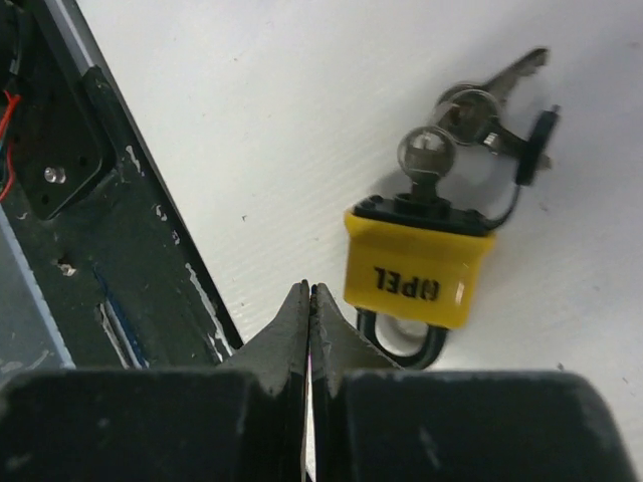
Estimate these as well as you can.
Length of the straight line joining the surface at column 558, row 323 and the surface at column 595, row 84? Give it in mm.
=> 79
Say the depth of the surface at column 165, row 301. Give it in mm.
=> 223
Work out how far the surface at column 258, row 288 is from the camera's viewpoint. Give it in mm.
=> 200
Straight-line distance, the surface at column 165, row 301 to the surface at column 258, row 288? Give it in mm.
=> 57
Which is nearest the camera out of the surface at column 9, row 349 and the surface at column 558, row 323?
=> surface at column 558, row 323
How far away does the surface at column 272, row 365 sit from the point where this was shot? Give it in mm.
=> 80
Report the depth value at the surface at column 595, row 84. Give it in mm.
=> 136
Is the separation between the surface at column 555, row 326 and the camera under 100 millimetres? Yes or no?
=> no
